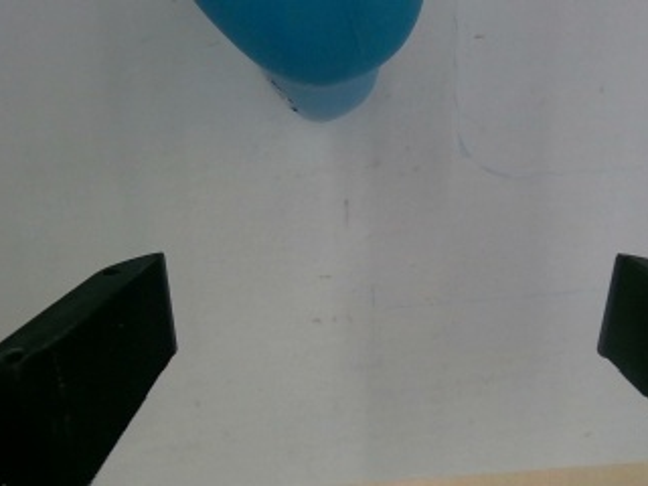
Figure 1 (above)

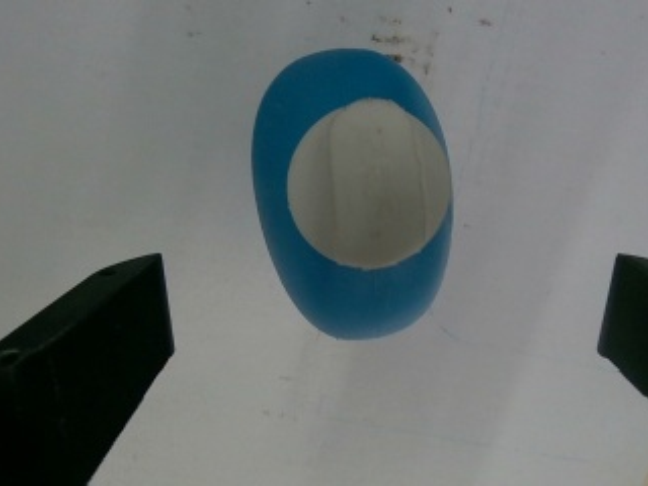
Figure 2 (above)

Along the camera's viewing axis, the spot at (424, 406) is 30.0 centimeters out.
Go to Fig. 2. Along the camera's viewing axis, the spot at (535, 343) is 29.6 centimeters out.
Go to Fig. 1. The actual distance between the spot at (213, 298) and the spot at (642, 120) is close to 26.3 centimeters.
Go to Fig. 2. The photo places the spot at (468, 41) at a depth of 26.3 centimeters.
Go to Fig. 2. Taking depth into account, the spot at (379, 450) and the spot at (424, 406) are 4.4 centimeters apart.
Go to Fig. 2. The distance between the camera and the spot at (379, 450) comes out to 30.4 centimeters.
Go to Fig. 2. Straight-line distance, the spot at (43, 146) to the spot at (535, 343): 33.7 centimeters.
